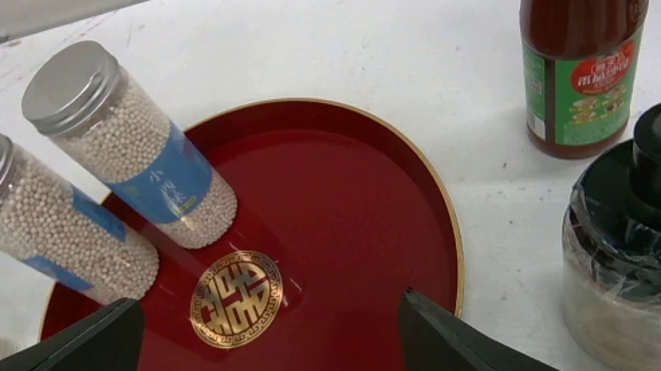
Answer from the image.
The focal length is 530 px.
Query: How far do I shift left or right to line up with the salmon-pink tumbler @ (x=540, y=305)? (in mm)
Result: not in this picture
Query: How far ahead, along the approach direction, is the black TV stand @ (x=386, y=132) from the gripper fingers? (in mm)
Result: no black TV stand in this image
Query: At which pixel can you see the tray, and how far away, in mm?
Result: (x=350, y=355), 301 millimetres
